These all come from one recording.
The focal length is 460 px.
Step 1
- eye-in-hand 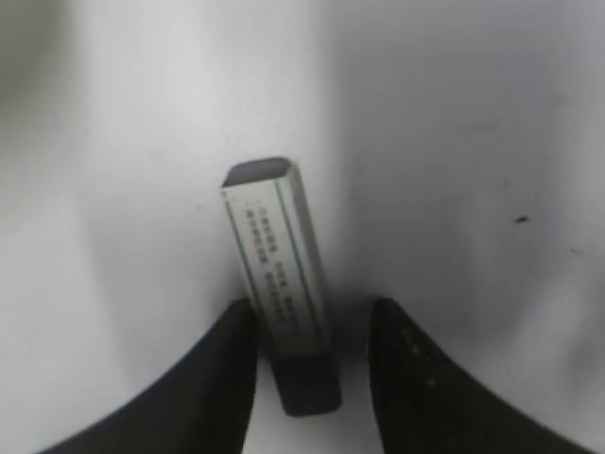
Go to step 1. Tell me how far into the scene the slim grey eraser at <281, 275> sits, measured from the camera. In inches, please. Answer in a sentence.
I'd say 4 in.
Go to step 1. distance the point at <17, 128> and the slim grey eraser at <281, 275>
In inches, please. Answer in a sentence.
My estimate is 3 in.
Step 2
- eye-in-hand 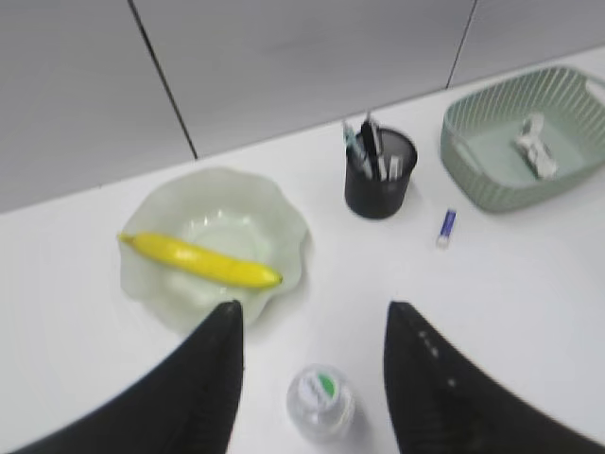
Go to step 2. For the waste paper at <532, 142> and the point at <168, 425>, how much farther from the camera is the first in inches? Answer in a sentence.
That's about 22 in.
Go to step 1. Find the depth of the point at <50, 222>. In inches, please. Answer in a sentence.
It's roughly 5 in from the lens.
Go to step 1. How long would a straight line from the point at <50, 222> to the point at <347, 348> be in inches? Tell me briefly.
About 3 in, straight-line.
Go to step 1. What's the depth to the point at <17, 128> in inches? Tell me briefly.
4 in from the camera.
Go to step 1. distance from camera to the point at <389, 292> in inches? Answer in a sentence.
The depth is 5 in.
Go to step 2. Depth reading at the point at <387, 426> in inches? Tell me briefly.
19 in from the camera.
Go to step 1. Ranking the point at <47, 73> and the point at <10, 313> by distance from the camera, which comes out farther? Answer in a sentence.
The point at <10, 313> sits farther back.
